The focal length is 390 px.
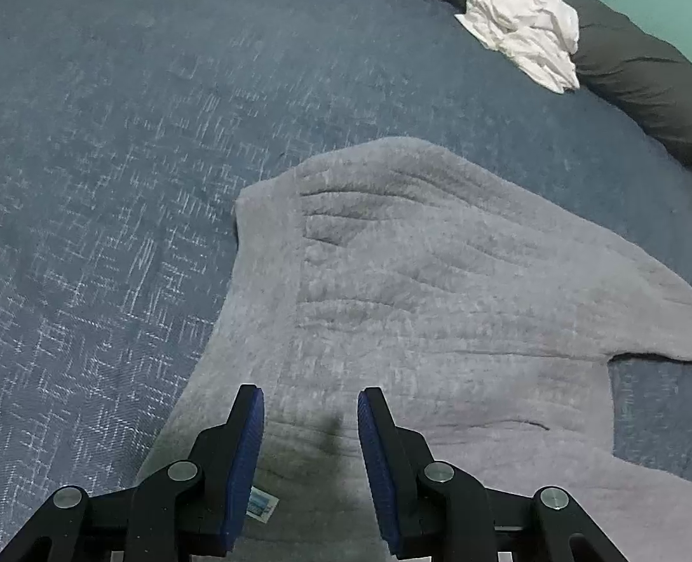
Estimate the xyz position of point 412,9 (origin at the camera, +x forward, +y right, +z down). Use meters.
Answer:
(0.552, 0.126, -0.468)

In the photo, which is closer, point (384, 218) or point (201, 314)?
point (201, 314)

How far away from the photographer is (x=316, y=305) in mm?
193

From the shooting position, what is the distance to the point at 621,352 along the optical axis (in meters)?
0.271

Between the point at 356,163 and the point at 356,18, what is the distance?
378 mm

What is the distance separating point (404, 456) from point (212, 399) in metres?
0.101

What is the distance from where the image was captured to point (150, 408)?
0.170 meters

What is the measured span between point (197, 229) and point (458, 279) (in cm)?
16.2

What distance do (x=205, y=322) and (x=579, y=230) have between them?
1.110 ft

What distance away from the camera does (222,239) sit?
9.01 inches

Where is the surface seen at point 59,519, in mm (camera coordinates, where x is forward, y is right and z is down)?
(51, -56, 48)

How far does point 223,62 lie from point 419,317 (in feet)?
0.987

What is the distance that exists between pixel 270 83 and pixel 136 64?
0.132 m

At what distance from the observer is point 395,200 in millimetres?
248

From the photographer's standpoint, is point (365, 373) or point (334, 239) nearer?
point (365, 373)

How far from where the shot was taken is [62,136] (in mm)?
222

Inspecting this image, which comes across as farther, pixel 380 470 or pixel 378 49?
pixel 378 49

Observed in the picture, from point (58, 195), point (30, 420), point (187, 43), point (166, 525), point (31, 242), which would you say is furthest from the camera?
point (187, 43)

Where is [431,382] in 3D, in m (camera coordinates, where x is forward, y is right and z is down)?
(0.179, 0.041, 0.048)

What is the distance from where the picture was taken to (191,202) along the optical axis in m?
0.235

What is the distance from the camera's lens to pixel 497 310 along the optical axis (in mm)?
224

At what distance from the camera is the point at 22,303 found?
163 millimetres

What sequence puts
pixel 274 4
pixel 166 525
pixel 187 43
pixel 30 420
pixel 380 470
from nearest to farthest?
pixel 166 525 < pixel 380 470 < pixel 30 420 < pixel 187 43 < pixel 274 4
